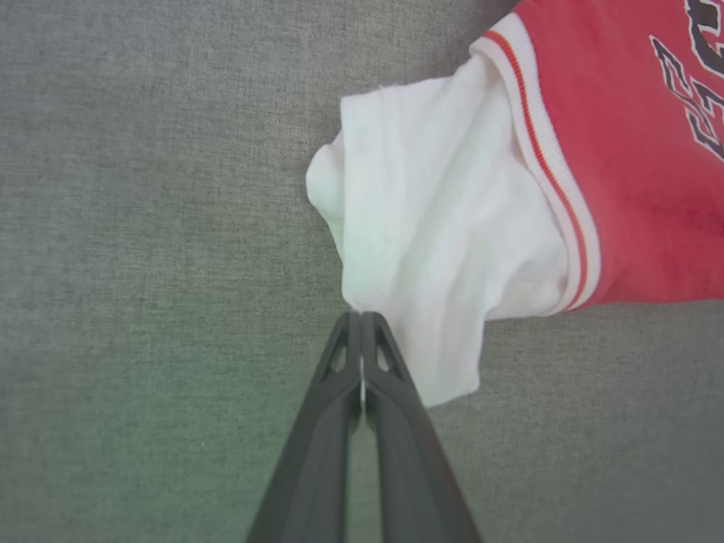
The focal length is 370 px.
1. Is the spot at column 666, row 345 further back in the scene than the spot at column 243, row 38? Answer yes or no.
Yes
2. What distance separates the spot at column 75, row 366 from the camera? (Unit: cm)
12.4cm
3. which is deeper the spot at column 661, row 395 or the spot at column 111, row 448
The spot at column 661, row 395
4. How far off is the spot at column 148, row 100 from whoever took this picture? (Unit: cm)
12.6cm
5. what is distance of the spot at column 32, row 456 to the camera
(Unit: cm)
12.1cm
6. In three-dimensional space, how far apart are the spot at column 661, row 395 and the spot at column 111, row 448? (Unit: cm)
22.7cm
